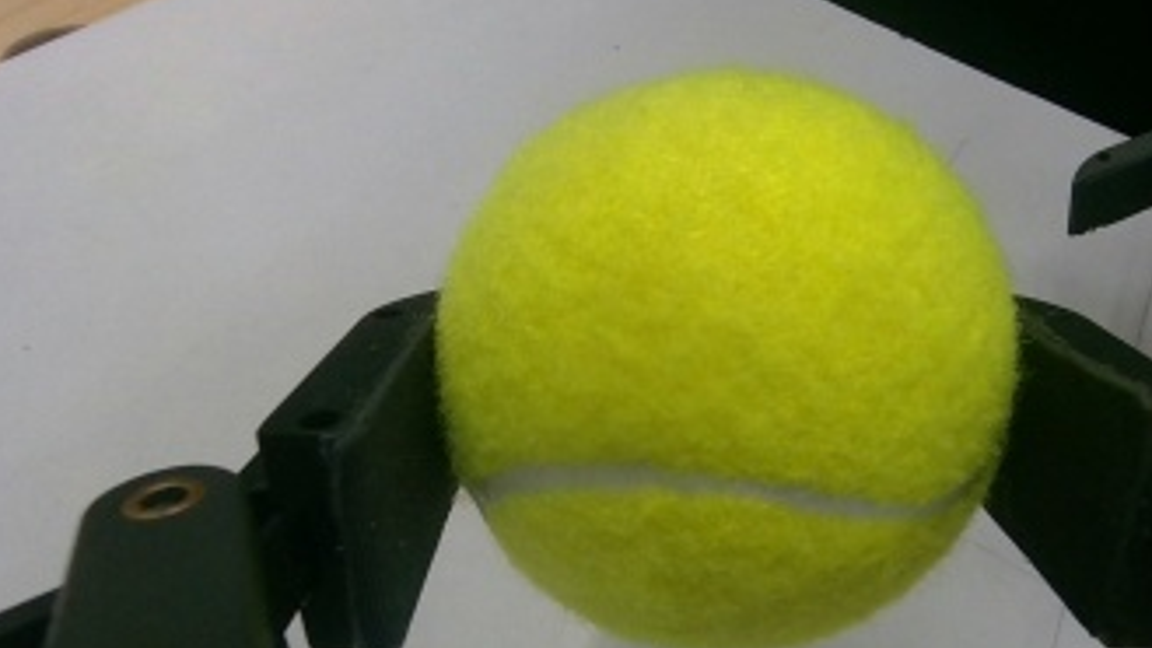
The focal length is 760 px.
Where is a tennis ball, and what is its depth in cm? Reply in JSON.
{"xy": [730, 306], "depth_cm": 7.3}
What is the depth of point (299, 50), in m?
0.294
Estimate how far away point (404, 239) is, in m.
0.250
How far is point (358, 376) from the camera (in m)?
0.084
